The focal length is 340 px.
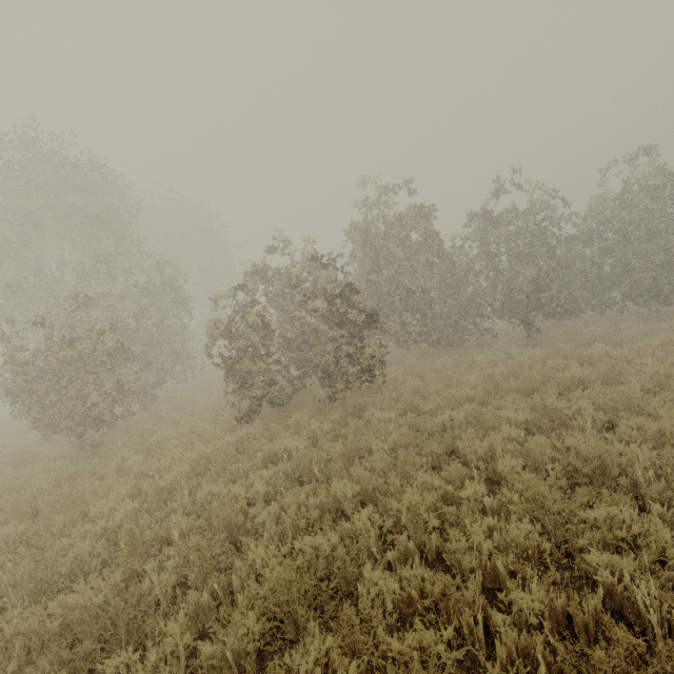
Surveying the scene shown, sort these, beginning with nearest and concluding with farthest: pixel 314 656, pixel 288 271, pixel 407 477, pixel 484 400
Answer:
pixel 314 656 → pixel 407 477 → pixel 484 400 → pixel 288 271

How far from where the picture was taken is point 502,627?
10.0 ft

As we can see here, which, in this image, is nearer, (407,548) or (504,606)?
(504,606)

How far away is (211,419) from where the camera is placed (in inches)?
424

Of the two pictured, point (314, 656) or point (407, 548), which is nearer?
point (314, 656)

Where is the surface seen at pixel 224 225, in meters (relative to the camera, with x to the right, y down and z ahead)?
(-10.37, -10.28, 31.17)

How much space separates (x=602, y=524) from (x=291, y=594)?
358 cm

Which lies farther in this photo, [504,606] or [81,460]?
[81,460]

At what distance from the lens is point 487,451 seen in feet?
18.6

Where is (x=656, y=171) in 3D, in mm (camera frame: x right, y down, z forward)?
(12500, -6487, 13180)

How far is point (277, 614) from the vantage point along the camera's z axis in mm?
3295

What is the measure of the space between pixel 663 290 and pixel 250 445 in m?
17.3

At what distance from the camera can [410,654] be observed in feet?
8.98

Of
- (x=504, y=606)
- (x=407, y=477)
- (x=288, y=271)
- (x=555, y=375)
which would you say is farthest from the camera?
(x=288, y=271)

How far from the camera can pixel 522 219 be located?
12.9 meters

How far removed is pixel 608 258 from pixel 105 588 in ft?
64.2

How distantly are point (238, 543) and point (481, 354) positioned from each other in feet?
37.8

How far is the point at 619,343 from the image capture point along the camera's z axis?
1116cm

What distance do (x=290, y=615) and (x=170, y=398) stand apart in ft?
42.3

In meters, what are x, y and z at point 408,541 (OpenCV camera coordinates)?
(0.90, 2.59, 4.26)

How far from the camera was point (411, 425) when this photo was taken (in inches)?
313

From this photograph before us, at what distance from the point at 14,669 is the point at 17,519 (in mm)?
3807

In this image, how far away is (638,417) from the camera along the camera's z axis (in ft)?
19.9
